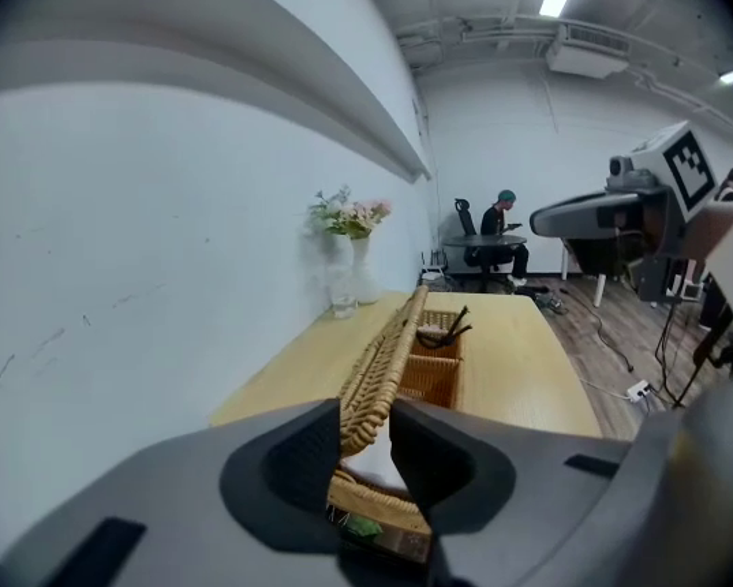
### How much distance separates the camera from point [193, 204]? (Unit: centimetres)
27.2 cm

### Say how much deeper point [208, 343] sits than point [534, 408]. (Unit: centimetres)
6.9 cm

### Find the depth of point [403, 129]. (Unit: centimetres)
106.0 cm

